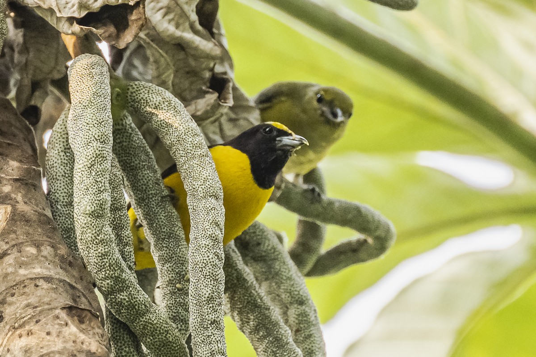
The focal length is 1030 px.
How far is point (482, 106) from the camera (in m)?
0.476
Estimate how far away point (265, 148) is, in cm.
43.7
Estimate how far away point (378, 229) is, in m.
0.422
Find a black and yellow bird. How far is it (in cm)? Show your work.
Position in the image: (236, 178)
Edges: (135, 254), (297, 135)
Size in pixels = sqrt((297 - 135)^2 + (254 - 135)^2) = 201 px
Actual size ≈ 8.2 cm
Distance = focal length * actual size / size in pixels = 1030 * 8.2 / 201 = 42.0 cm
